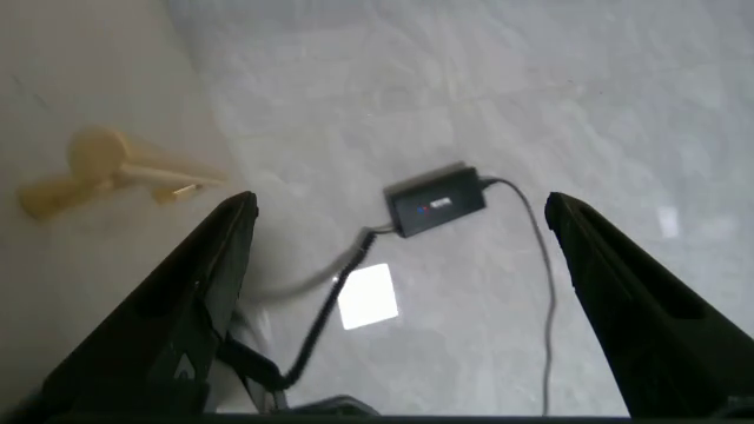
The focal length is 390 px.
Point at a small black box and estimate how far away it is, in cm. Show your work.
Location: (430, 200)
Edge pixels: (391, 214), (480, 185)
Size in the image = sqrt((480 - 391)**2 + (214 - 185)**2) = 94 px
True size ~ 20.4 cm
Distance = focal length * true size / size in the image = 390 * 20.4 / 94 = 84.6 cm
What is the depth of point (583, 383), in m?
0.988
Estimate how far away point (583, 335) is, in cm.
96.6
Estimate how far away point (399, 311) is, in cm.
86.1
